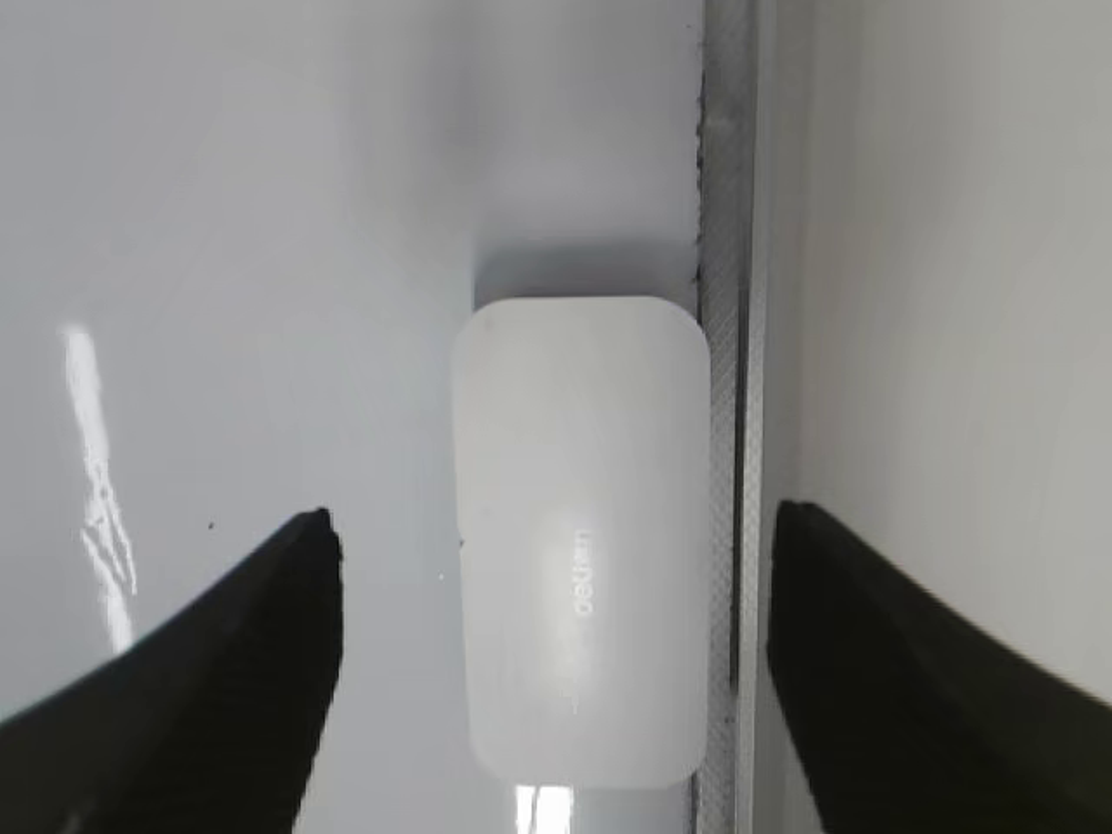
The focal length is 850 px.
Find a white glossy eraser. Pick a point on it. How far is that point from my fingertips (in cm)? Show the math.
Where the fingertips would meet: pixel (551, 564), depth ≈ 12.1 cm
White glossy eraser: pixel (581, 407), depth ≈ 22.9 cm
Ahead = object depth - fingertip depth = 22.9 - 12.1 = 10.8 cm
Right of the fingertips ≈ 0.7 cm
Down from the fingertips ≈ -1.9 cm
Distance = √(ahead² + right² + down²) = √(10.8² + 0.7² + (-1.9)²) = 11.0 cm
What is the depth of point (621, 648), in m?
0.24
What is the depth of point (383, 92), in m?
0.22
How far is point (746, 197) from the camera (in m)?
0.23
